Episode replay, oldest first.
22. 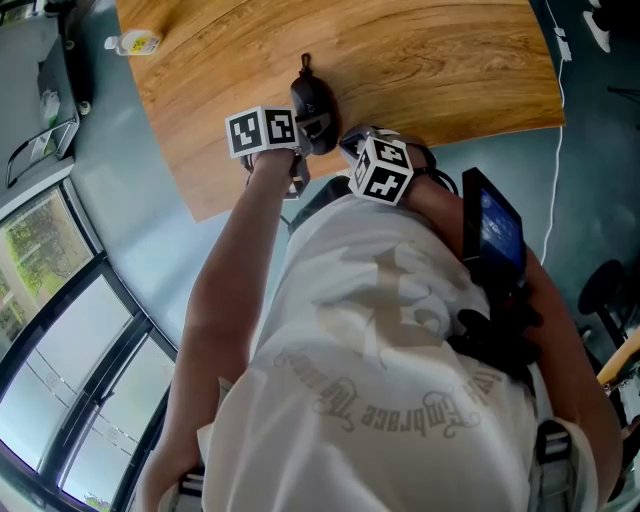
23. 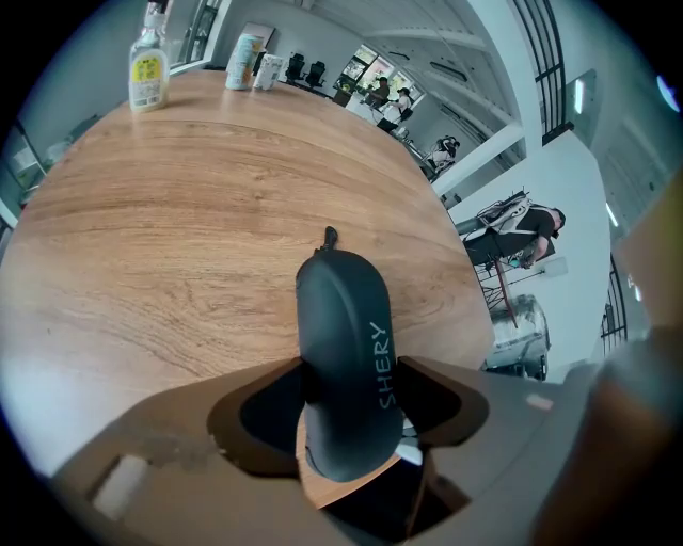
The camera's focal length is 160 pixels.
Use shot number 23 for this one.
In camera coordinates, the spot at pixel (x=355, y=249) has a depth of 189 mm.
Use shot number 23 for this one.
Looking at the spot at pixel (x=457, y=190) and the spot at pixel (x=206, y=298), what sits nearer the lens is the spot at pixel (x=206, y=298).
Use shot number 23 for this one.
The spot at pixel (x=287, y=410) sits 63 mm from the camera.
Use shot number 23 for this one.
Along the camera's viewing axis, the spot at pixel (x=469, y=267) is 432 mm out.
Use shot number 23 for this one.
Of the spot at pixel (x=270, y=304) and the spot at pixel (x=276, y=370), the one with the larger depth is the spot at pixel (x=270, y=304).
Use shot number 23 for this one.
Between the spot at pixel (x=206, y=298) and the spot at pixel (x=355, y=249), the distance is 154 mm.
